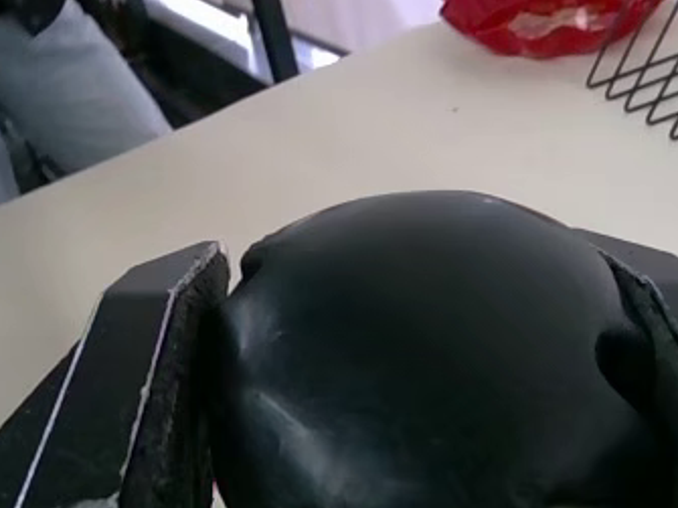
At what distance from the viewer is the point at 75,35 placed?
105.5cm

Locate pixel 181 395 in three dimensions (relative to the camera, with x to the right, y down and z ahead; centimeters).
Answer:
(-1.5, 1.3, 7.5)

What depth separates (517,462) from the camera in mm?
63

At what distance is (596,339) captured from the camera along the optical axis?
0.071 meters

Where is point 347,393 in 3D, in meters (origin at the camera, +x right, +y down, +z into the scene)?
(0.001, 0.012, 0.067)

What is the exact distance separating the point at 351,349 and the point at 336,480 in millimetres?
11

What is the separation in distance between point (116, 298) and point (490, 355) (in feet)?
0.117

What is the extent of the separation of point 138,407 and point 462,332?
28 mm

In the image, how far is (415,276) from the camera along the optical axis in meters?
0.073

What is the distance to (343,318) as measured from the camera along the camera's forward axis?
0.071m

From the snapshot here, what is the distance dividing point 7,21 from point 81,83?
129 millimetres

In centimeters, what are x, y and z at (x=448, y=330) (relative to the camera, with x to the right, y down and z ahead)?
(0.9, 0.6, 6.9)

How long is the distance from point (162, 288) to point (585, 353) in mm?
40

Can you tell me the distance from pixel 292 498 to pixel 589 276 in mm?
34

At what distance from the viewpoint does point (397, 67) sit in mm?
814

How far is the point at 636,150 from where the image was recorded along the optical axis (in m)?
0.599

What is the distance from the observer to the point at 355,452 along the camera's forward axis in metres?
0.064

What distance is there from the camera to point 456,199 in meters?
0.078
